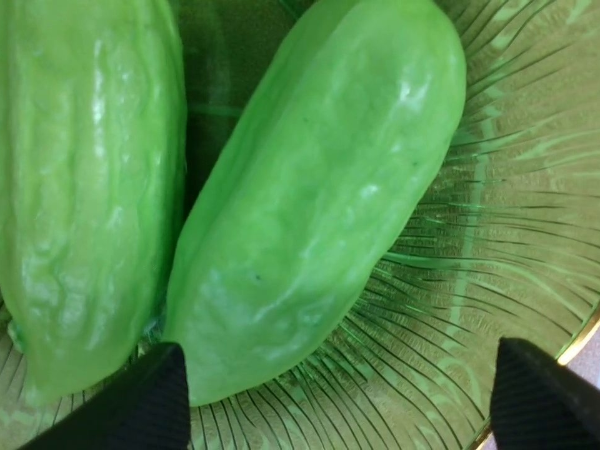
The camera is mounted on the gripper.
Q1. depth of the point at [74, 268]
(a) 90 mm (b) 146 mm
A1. b

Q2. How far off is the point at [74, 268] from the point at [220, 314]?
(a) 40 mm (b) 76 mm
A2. a

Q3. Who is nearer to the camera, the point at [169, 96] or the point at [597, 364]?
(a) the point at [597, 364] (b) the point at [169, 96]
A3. b

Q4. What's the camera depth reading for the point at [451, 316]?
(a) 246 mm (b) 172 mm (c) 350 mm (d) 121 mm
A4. b

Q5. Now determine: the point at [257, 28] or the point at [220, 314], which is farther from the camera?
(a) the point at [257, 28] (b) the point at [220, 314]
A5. a

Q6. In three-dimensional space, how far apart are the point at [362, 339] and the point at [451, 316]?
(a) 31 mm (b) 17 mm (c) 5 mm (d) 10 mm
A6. a

